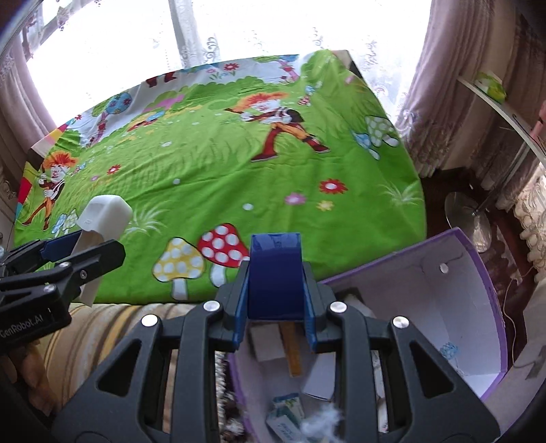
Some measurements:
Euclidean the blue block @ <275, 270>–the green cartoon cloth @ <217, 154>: 0.255 meters
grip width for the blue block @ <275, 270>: 0.028 meters
